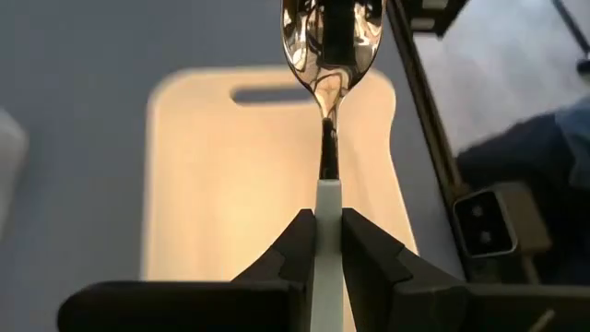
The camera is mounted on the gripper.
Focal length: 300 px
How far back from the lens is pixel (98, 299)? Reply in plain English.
The depth of pixel (98, 299) is 0.036 m.
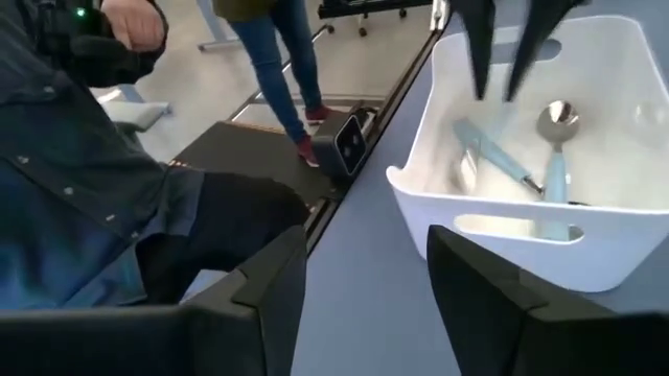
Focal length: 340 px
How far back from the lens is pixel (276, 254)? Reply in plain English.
The depth of pixel (276, 254) is 0.083 m.
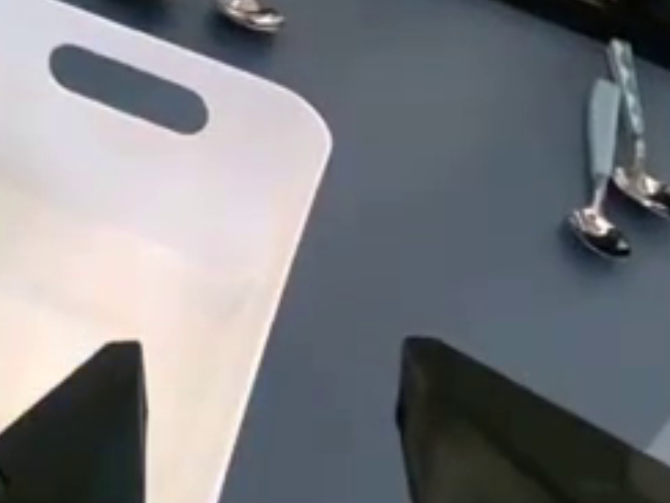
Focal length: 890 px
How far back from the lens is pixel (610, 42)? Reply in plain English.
The depth of pixel (610, 42) is 0.574 m.
